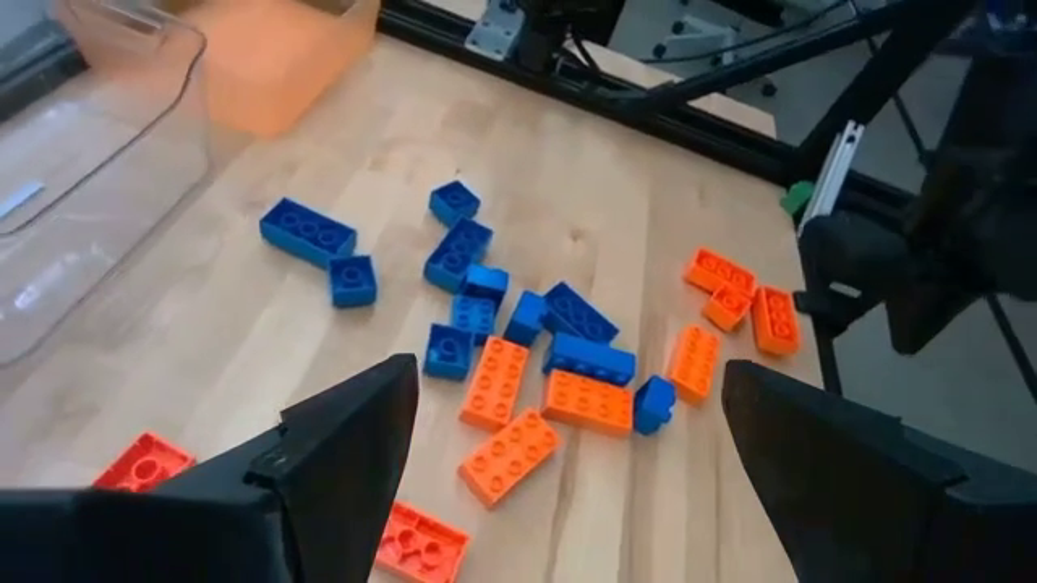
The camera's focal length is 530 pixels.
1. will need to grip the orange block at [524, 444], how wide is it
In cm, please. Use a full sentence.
A gripper closing on the orange block at [524, 444] needs an opening of about 3.2 centimetres.
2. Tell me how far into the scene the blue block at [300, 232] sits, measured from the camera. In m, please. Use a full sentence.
The depth of the blue block at [300, 232] is 0.398 metres.
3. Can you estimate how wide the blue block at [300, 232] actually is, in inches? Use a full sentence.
The blue block at [300, 232] measures 1.5 inches across.
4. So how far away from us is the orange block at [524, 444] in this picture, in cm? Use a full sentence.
The distance between the lens and the orange block at [524, 444] is 34.5 centimetres.
